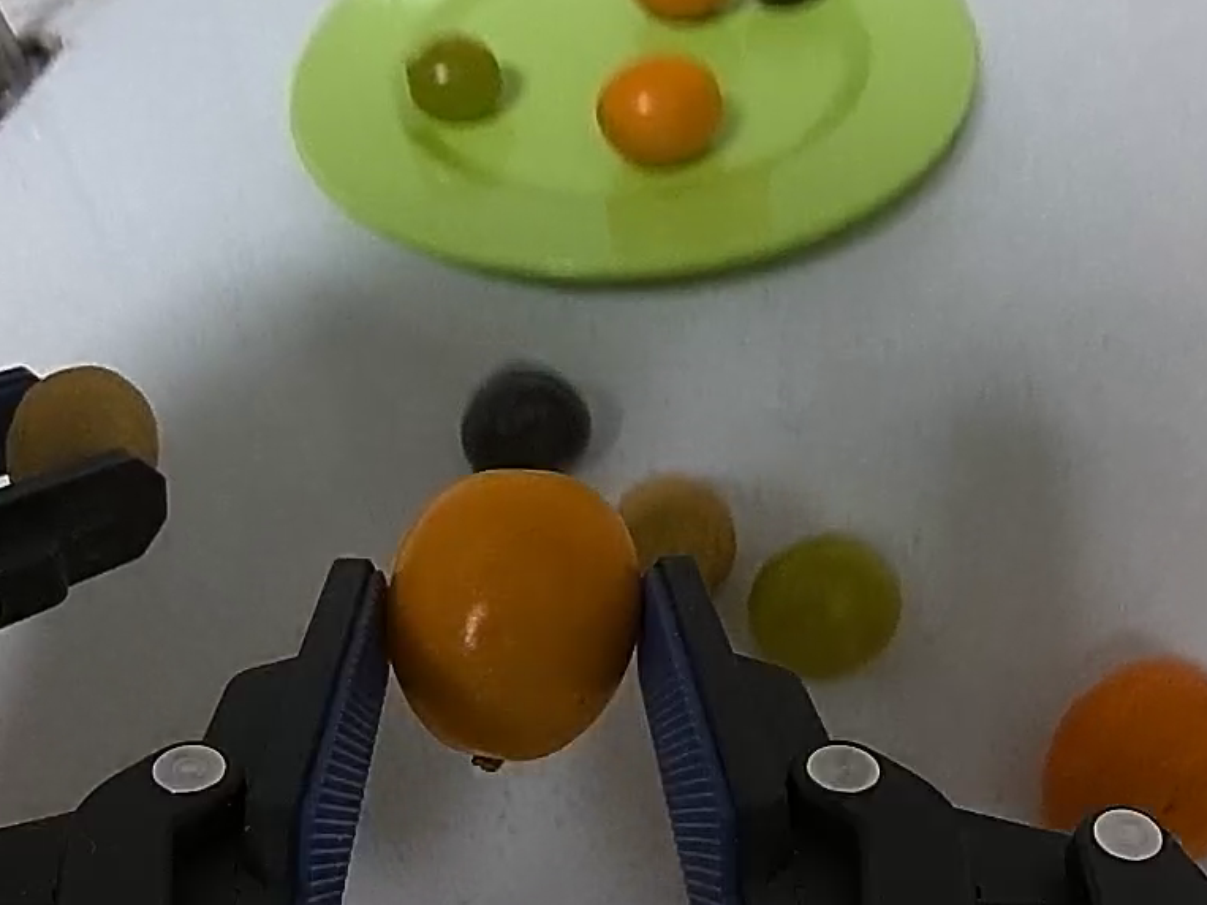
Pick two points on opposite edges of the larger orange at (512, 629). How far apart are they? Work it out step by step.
True size ≈ 3.6 cm
Opposite edges: (512, 470), (512, 760)
Apparent size = 760 − 470 = 290 px
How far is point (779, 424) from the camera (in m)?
0.21
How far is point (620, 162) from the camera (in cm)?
27.3
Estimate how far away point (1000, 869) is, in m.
0.07
